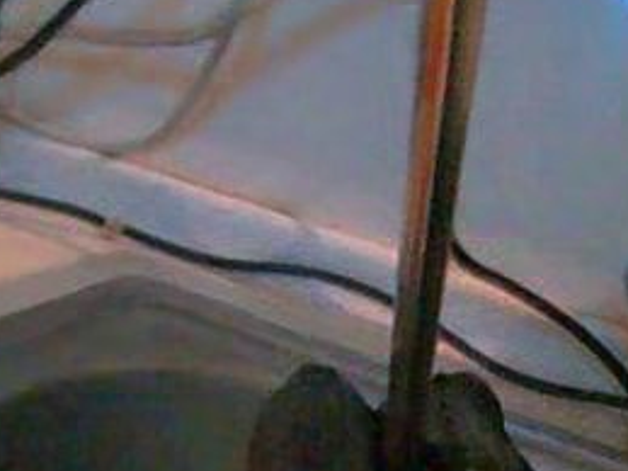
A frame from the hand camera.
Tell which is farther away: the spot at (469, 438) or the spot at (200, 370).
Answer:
spot at (200, 370)
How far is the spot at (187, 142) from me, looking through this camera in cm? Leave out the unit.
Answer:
52.3
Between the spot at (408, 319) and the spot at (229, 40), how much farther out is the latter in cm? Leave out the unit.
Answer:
42.1
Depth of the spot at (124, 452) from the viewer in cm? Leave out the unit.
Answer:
38.0
